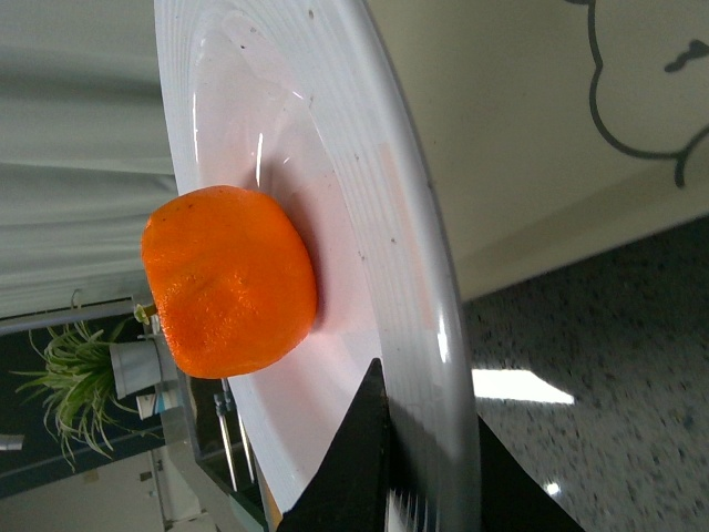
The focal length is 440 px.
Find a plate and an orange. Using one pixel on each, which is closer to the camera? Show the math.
Plate: pixel (428, 288), depth ≈ 5.8 cm
Orange: pixel (227, 283), depth ≈ 13.8 cm
Depths: 5.8 < 13.8
Answer: plate
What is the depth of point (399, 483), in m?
0.076
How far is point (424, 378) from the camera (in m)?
0.065
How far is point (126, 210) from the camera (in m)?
0.709
